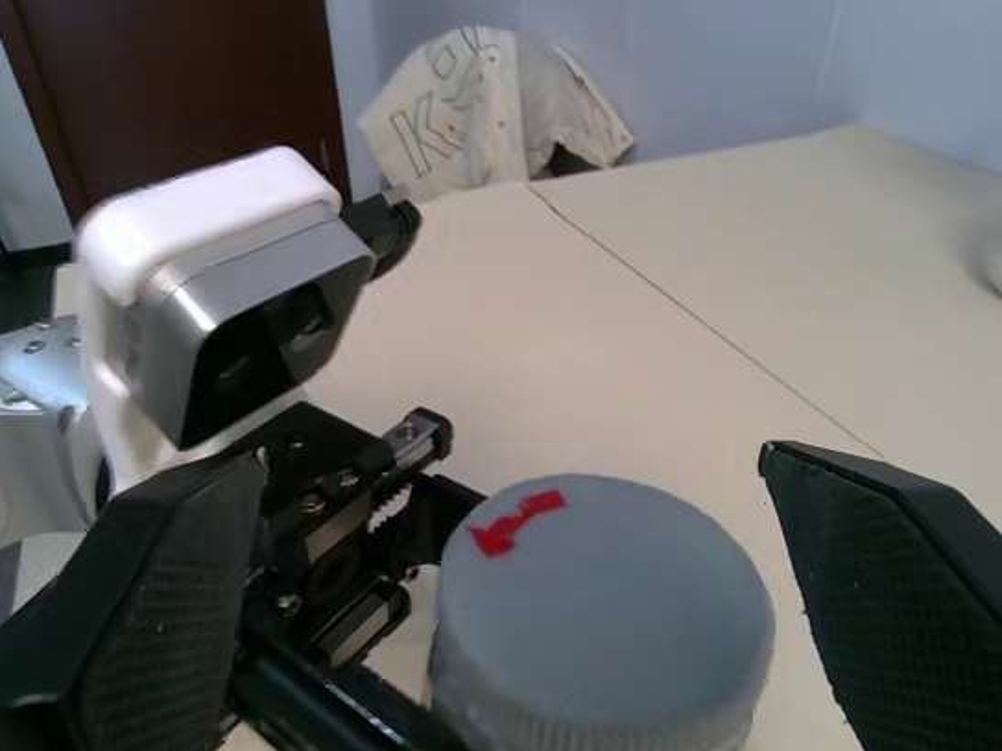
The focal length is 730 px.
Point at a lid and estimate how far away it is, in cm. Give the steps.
Location: (602, 617)
Endpoints: (438, 608), (772, 643)
Apparent span = sqrt((772 - 438)**2 + (643 - 608)**2) = 336 px
Real span ~ 4.7 cm
Depth = focal length * real span / apparent span = 730 * 4.7 / 336 = 10.2 cm
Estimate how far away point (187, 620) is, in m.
0.074
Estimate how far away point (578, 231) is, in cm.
57.8
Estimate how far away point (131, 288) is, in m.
0.112
